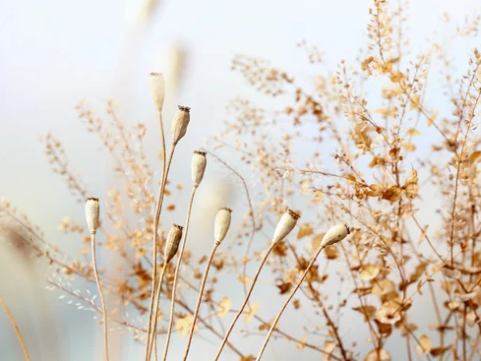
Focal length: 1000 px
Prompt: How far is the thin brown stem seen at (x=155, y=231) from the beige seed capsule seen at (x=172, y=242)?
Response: About 0.9 cm apart.

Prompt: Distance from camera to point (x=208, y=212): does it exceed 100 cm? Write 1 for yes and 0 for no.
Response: 0

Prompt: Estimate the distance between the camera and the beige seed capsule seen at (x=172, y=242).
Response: That's 42.0 cm.

